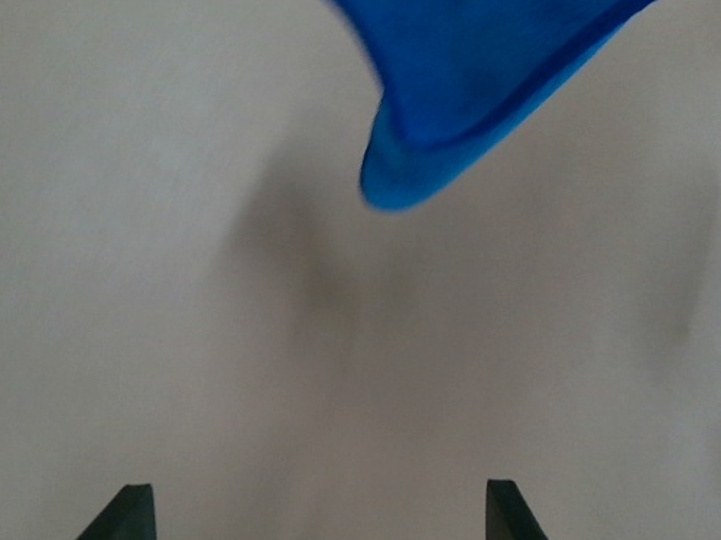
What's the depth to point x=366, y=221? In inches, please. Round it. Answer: 17 in.
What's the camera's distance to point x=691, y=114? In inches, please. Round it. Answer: 23 in.
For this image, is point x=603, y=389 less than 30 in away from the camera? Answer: Yes.
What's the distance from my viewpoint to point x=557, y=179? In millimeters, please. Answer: 504 mm.
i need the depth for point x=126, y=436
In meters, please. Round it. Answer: 0.34 m.
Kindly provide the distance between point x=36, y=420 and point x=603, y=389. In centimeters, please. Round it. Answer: 44 cm.
